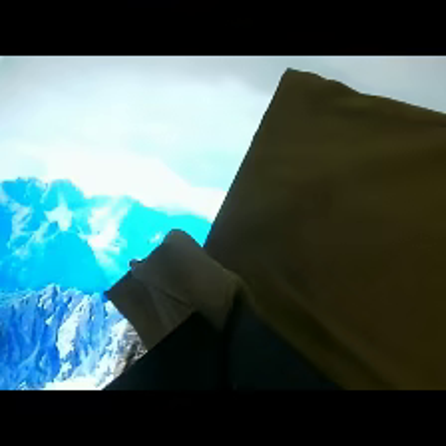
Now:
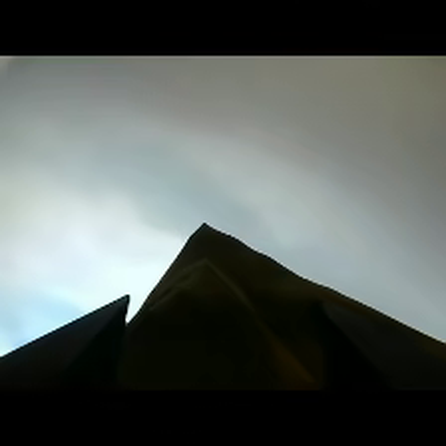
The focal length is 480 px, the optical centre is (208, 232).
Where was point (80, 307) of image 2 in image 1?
[203, 144]
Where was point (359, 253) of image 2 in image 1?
[395, 66]
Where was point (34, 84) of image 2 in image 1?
out of view
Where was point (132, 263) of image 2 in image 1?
[230, 108]
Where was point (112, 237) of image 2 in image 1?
[211, 93]
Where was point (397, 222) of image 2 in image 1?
out of view
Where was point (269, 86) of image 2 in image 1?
out of view
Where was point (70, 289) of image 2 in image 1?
[192, 134]
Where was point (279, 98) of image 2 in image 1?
out of view
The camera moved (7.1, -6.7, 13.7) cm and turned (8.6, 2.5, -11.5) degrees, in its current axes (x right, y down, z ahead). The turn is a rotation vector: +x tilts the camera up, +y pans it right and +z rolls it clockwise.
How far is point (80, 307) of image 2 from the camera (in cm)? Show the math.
Same point in image 1: (203, 144)
Lens distortion: small
Without the rotation = (203, 144) rotated by (-8.6, -2.5, 11.5) degrees = (193, 215)
Disparity in x = 193 - 80 = 113 px
Pixels from centre = 193 - 208 = -15 px
Depth = (focal length × move right - pixels from centre × move ahead) / disparity = (480 × 7.1 - (-15) × 13.7) / 113 = (3408 - (-205.5)) / 113 = 3613.5 / 113 = 32.0 cm
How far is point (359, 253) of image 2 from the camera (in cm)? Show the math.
Same point in image 1: (395, 66)
Lens distortion: small
Without the rotation = (395, 66) rotated by (-8.6, -2.5, 11.5) degrees = (386, 181)
Disparity in y = 181 - 253 = -72 px
Pixels from centre = 181 - 232 = -51 px
Depth = (focal length × move down - pixels from centre × move ahead) / disparity = (480 × (-6.7) - (-51) × 13.7) / (-72) = (-3216 - (-698.7)) / (-72) = -2517.3 / (-72) = 35.0 cm
